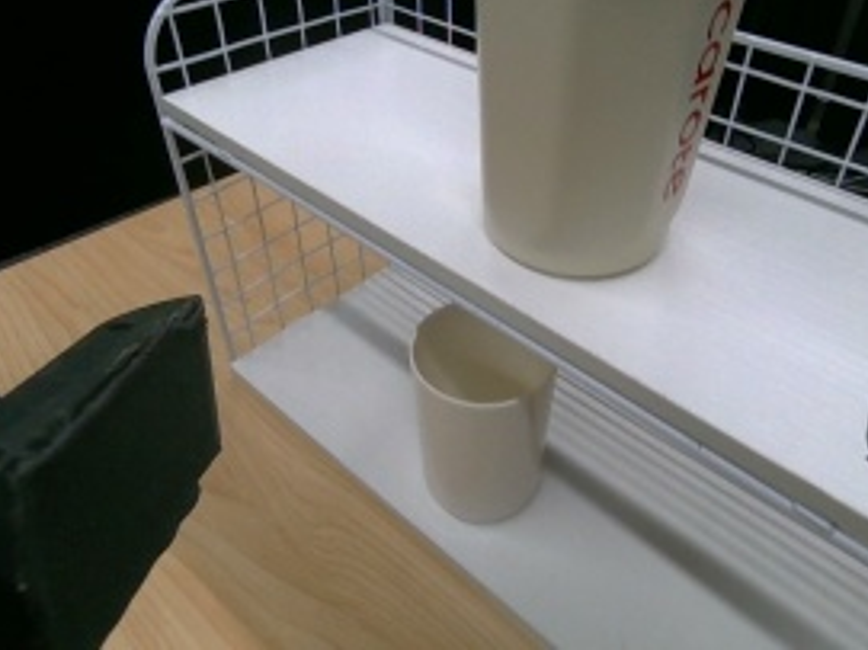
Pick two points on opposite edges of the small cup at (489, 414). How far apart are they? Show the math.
Physical span ≈ 6.1 cm
Edge pixels: (417, 414), (549, 414)
Span in the image = 549 − 417 = 132 px
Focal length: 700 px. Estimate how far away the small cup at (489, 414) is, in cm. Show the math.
Distance = focal length × physical span / span in the image = 700 × 6.1 / 132 = 32.3 cm
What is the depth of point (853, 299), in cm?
23.4
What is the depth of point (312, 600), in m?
0.352
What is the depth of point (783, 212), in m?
0.274
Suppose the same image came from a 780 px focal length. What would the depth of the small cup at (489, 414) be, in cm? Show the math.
Distance = focal length × physical span / span in the image = 780 × 6.1 / 132 = 36.0 cm
